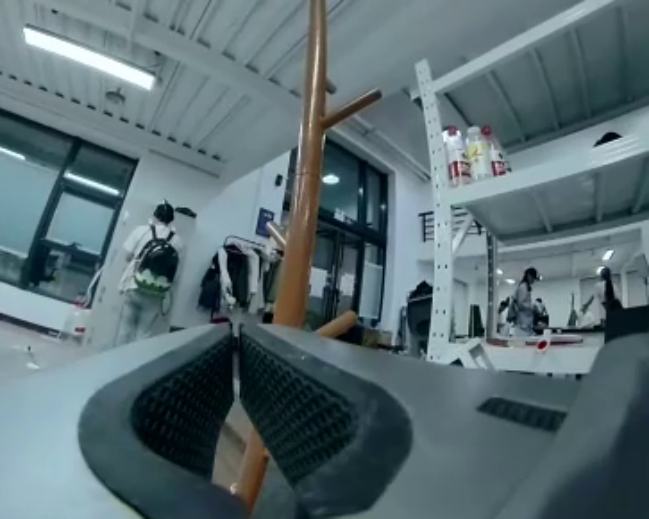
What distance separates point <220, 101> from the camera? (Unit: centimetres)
231.8 centimetres
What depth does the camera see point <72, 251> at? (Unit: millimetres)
2513 millimetres
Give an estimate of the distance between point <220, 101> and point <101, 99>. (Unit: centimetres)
161.3 centimetres
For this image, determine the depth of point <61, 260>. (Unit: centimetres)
241.9 centimetres
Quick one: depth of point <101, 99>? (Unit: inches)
81.7 inches
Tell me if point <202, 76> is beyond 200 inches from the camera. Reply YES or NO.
NO
